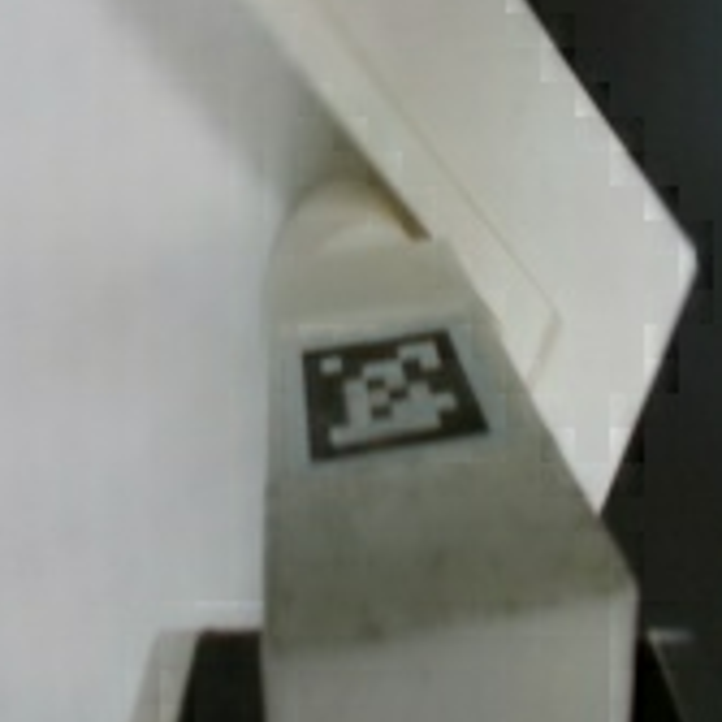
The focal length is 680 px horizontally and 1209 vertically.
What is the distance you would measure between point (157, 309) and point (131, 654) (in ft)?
0.145

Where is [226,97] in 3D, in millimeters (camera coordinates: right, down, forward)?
(-27, -30, 136)

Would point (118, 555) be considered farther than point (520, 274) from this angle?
Yes

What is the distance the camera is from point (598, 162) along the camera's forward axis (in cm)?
12.2

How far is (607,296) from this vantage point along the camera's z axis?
0.416ft

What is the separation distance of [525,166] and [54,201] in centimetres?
9.0

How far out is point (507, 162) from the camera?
0.120 metres

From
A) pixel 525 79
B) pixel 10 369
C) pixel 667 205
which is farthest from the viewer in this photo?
pixel 667 205

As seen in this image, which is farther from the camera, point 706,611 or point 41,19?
point 706,611

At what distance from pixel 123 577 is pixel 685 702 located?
0.366ft

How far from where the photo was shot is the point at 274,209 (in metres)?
0.141

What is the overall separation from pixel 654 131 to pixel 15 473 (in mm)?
144

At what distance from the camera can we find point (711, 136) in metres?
0.157

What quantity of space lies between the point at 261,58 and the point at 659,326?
8.3 cm

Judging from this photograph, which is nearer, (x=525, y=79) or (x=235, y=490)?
(x=525, y=79)

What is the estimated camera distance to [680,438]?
0.554 ft

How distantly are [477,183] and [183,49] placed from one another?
5.9 cm

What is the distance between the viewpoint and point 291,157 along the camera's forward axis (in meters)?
0.140

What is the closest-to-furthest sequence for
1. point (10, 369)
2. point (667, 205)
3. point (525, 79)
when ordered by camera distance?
point (525, 79) → point (10, 369) → point (667, 205)

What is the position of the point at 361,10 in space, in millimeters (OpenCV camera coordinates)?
(0, -33, 112)

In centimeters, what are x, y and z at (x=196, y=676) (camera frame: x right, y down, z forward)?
(-2.0, 2.2, 8.4)

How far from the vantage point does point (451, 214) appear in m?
0.120

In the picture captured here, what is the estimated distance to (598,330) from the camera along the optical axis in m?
0.128
